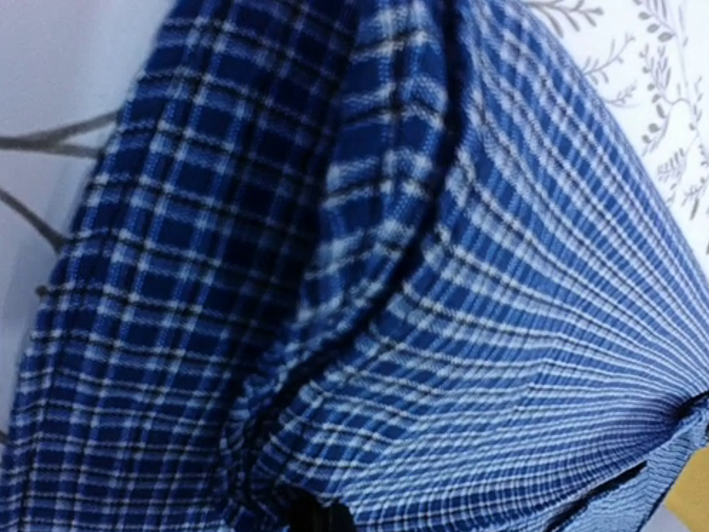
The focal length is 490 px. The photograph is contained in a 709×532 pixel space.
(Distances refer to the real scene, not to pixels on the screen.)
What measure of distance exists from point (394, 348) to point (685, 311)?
0.577ft

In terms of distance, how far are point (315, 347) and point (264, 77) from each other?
4.0 centimetres

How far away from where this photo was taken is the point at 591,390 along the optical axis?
160 millimetres

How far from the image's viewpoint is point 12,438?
0.195ft

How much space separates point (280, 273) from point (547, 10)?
0.076m

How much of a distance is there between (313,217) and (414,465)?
0.071m

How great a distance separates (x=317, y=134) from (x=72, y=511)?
3.02 inches

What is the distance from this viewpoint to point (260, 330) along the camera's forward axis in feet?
0.244

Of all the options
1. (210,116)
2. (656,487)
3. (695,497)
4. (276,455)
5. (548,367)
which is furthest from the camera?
(695,497)

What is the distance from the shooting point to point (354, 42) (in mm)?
63

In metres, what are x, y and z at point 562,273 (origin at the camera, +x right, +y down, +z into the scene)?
(0.046, 0.001, 0.101)

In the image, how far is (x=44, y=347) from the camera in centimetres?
5.8

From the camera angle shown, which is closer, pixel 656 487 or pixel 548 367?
pixel 548 367

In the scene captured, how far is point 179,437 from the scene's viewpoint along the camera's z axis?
7.5cm

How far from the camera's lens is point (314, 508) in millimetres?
85

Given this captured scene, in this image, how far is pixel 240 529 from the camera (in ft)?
0.296

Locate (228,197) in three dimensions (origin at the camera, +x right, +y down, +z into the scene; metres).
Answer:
(-0.017, -0.009, 0.064)

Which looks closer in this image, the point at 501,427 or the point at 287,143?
the point at 287,143

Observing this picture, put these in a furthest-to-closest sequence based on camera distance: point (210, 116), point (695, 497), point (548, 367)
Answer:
1. point (695, 497)
2. point (548, 367)
3. point (210, 116)

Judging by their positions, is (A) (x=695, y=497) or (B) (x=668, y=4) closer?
(B) (x=668, y=4)

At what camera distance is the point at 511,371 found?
110 mm

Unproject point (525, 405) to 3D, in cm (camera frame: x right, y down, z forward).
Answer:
(5.0, 4.0, 13.1)

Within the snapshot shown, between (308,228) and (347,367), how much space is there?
0.022 meters
